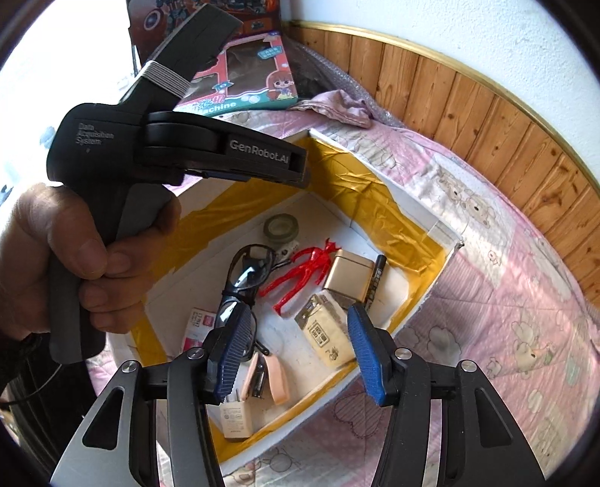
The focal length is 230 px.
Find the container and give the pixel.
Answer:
(442, 260)

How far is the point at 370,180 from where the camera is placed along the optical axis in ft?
0.795

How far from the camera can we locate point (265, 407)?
20.7 centimetres

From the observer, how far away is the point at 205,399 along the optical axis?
61 mm

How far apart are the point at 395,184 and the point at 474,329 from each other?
237mm

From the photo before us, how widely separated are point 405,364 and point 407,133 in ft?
1.848

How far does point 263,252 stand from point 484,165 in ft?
1.660

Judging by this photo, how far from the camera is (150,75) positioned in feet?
0.204

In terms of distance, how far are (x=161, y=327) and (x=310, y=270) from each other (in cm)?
20.9

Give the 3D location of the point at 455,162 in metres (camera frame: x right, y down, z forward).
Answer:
(0.352, -0.184, 0.418)

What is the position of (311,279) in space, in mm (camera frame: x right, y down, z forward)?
(15, 46, 290)

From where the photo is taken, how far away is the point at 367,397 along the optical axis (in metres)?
0.214

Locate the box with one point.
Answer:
(432, 239)

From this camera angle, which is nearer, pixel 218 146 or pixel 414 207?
pixel 218 146

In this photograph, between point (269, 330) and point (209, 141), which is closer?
point (209, 141)

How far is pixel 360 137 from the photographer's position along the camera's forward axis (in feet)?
1.528

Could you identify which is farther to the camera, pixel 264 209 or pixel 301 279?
pixel 264 209

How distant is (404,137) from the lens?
47.6 centimetres

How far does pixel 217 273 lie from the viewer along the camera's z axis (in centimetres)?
29.5
